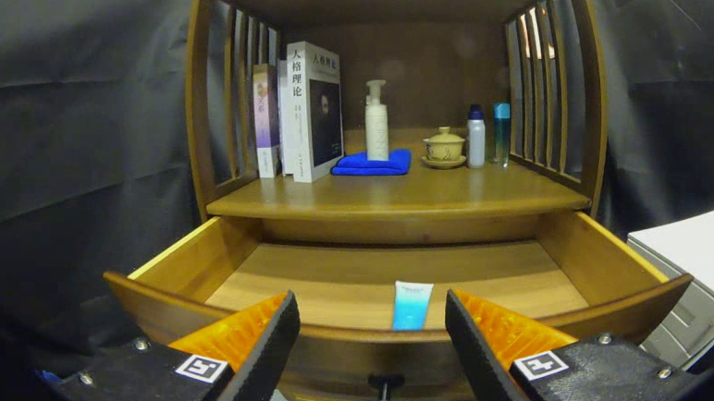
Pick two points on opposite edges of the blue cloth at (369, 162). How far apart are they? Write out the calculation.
True size ≈ 13.0 cm
Edge pixels: (338, 162), (409, 162)
Size in pixels = 409 - 338 = 71 px
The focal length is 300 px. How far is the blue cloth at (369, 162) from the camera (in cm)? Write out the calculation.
Depth = focal length × true size / size in pixels = 300 × 13.0 / 71 = 54.9 cm
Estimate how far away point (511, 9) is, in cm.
46.7
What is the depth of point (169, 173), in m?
0.865
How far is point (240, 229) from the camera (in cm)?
42.6
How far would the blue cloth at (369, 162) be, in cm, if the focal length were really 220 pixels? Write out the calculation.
Depth = focal length × true size / size in pixels = 220 × 13.0 / 71 = 40.3 cm
